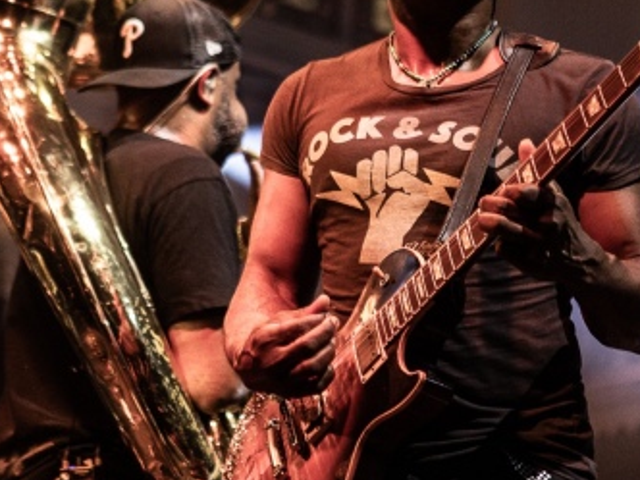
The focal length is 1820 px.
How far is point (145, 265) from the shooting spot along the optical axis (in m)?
3.48

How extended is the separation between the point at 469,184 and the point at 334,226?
0.85 ft

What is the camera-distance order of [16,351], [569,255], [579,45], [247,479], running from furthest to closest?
[579,45] → [16,351] → [247,479] → [569,255]

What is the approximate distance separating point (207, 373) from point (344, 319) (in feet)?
2.66

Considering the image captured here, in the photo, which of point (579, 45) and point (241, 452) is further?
point (579, 45)

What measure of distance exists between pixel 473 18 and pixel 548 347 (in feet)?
1.75

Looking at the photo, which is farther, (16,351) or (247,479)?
(16,351)

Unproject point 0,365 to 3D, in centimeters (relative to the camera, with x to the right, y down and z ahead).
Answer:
(-126, 49, 736)

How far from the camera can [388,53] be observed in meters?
2.76

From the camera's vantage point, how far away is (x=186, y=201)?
11.1 ft

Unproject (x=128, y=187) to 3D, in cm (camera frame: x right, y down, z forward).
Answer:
(-36, -10, 350)

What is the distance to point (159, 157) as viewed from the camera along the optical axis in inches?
138

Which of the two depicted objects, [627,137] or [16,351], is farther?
[16,351]

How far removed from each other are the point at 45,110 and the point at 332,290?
1173mm

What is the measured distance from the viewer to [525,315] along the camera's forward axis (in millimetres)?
2492

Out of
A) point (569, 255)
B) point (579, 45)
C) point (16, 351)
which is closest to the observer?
point (569, 255)

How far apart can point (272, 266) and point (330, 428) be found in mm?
383

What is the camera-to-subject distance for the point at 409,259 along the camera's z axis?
2.46 m

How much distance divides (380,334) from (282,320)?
0.43ft

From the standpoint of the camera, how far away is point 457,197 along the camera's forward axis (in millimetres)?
2470

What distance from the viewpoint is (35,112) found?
11.8 feet

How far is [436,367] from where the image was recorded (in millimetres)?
2435

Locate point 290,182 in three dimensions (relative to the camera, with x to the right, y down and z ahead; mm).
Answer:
(-45, -87, 2764)
